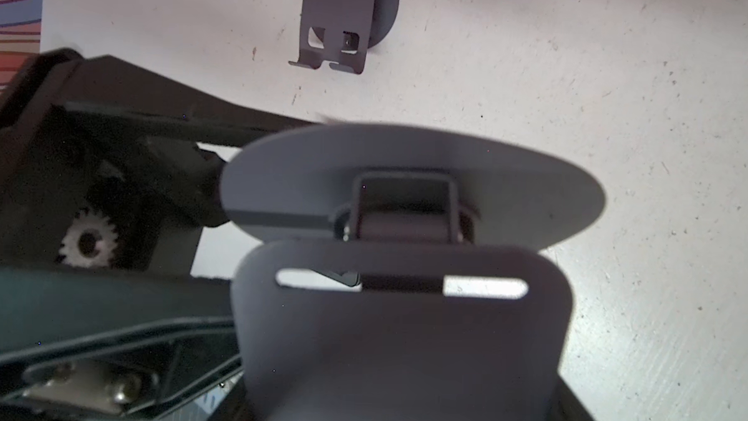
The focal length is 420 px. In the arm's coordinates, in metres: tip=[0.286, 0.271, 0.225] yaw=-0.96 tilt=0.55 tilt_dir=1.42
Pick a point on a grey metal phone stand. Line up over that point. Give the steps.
Grey metal phone stand: at (400, 359)
Where the gripper would land: (404, 388)
Gap right in the image ≈ 0.006 m
Gap up in the image ≈ 0.018 m
Image right, in the arm's axes = (cos(yaw), sin(yaw)) = (cos(-0.96), sin(-0.96)) = (0.574, -0.819)
Image up, in the arm's axes = (-sin(yaw), cos(yaw)) = (0.819, 0.574)
Move = gap right * image right + gap up * image up = 0.006 * (0.574, -0.819) + 0.018 * (0.819, 0.574) = (0.018, 0.005) m
Target = tip + move = (0.286, 0.271) + (0.018, 0.005) = (0.304, 0.276) m
Distance to move = sqrt(0.018^2 + 0.005^2) = 0.019 m
Lined up before the move (within 0.02 m)? 0.019 < 0.02, so yes
